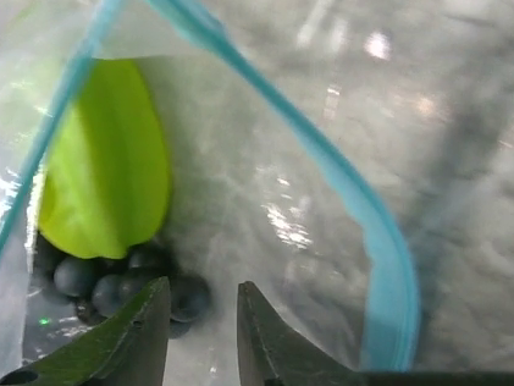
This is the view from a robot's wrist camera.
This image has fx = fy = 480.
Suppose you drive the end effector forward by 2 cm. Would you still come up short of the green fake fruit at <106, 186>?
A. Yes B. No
A. Yes
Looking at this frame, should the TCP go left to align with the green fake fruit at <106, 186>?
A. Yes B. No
A. Yes
